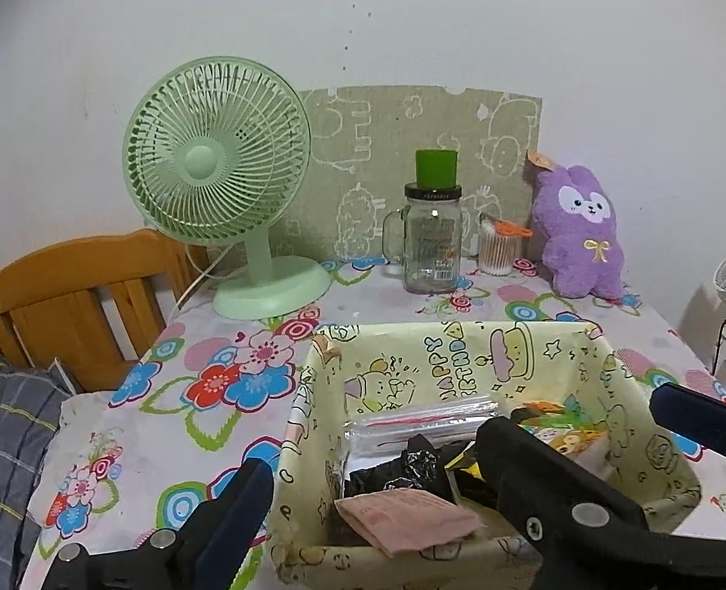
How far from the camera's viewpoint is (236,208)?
36.9 cm

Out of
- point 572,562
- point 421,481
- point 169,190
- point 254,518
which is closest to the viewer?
point 572,562

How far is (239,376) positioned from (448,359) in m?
0.223

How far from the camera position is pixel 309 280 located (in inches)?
19.78

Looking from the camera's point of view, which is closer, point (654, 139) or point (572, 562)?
point (572, 562)

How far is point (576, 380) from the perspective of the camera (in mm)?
226

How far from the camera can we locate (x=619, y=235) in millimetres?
560

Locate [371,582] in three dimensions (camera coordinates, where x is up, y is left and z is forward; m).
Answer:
(-0.103, 0.000, 0.105)

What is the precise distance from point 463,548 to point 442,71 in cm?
57.3

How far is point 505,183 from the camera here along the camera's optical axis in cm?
54.7

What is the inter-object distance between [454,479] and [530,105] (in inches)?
21.66

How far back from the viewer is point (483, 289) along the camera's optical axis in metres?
0.487

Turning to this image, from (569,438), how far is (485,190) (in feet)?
1.601

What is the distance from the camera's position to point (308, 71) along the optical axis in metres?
0.486

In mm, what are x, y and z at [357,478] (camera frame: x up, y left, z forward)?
(-111, 5, 208)

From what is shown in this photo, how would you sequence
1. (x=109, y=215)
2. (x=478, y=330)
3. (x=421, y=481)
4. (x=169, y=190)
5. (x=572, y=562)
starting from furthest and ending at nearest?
(x=109, y=215)
(x=169, y=190)
(x=478, y=330)
(x=421, y=481)
(x=572, y=562)

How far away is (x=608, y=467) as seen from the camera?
0.415 ft

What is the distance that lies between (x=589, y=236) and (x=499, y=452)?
0.472 meters

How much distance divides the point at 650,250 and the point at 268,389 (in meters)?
0.708

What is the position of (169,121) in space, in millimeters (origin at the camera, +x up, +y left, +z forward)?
(184, 199, 312)

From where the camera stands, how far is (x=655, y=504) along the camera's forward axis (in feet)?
0.326

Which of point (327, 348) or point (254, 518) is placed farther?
point (327, 348)

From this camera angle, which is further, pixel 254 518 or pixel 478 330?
pixel 478 330
